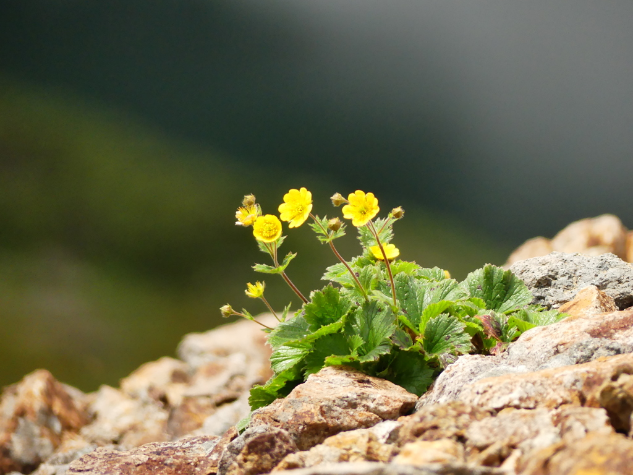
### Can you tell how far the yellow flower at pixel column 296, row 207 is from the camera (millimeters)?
329 millimeters or so.

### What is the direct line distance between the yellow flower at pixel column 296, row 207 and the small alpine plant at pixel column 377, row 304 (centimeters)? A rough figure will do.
Straight line: 6 centimeters.

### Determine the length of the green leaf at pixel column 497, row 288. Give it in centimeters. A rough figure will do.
Probably 4 centimeters.

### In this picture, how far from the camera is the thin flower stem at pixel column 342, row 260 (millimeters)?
Its depth is about 328 millimeters.

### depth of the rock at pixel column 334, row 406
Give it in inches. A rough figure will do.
Looks like 12 inches.

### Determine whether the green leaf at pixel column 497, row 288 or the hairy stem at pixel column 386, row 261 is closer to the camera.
Closer: the hairy stem

